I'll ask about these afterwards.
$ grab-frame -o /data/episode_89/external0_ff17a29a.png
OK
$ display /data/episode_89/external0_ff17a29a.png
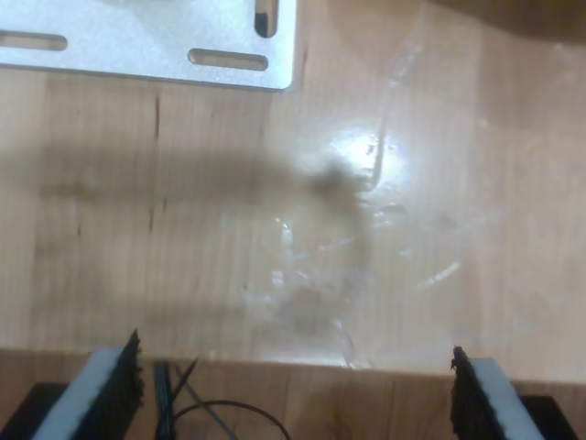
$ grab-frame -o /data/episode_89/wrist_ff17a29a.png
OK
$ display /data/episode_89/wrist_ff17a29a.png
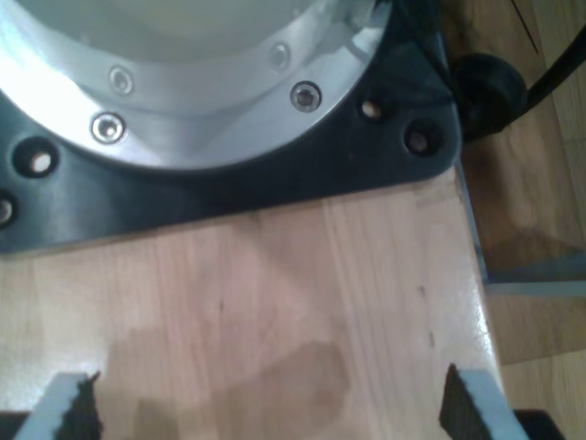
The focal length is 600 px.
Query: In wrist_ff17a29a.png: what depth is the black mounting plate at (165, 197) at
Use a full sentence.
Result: The camera's distance to the black mounting plate at (165, 197) comes out to 158 mm.
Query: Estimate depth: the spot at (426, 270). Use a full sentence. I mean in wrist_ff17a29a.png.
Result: The camera's distance to the spot at (426, 270) comes out to 183 mm.
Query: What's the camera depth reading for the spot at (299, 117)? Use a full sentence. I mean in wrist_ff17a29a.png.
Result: The distance from the camera to the spot at (299, 117) is 159 mm.
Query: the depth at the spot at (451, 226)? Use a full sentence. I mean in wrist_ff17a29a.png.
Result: The camera sees the spot at (451, 226) at a depth of 185 mm.
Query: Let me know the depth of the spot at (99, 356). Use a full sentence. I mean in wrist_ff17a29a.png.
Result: The spot at (99, 356) has a depth from the camera of 171 mm.
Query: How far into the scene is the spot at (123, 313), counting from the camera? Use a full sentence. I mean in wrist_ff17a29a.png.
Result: The spot at (123, 313) sits 173 mm from the camera.
